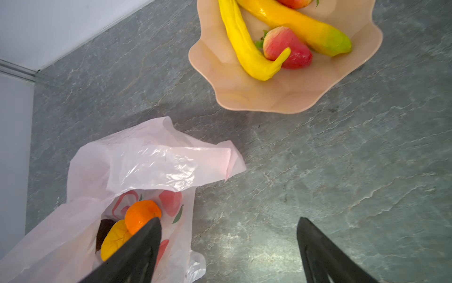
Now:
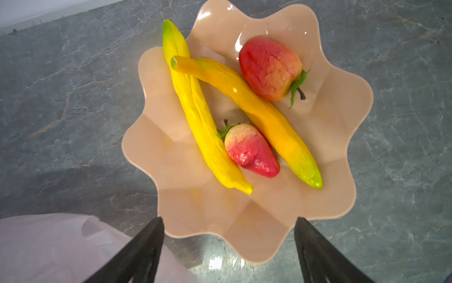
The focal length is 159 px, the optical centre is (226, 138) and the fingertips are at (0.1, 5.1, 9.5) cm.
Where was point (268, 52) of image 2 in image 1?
out of view
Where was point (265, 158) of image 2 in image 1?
[298, 47]
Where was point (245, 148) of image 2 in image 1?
[280, 39]
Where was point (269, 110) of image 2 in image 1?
[297, 14]
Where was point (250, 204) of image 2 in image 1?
[289, 93]
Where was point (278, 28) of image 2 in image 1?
out of view
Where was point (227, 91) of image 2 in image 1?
[261, 12]
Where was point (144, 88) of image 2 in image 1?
[200, 21]
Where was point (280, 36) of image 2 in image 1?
out of view
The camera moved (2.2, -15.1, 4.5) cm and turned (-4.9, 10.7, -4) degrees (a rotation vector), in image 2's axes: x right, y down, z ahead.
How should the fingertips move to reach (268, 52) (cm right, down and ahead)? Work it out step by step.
In image 1: out of view, so can't triangulate
Depth by eye ~ 16.2 cm
Right of the camera ~ 4.3 cm
Down from the camera ~ -8.1 cm
Offset = (right, down, depth) - fingertips = (4.3, -8.1, 16.2) - (0.1, 5.1, 9.5) = (4.2, -13.2, 6.7) cm
Between the fingers? no
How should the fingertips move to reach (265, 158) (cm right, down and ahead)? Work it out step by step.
In image 1: (298, 47)
Lens distortion: small, but non-square pixels can throw off triangulation
Depth by eye ~ 17.6 cm
Right of the camera = (x - centre x) * depth / focal length = (265 - 226) * 17.6 / 159 = 4.3 cm
Down from the camera = (y - centre y) * depth / focal length = (158 - 138) * 17.6 / 159 = 2.2 cm
Offset = (right, down, depth) - fingertips = (4.3, 2.2, 17.6) - (0.1, 5.1, 9.5) = (4.2, -2.9, 8.1) cm
Between the fingers? no
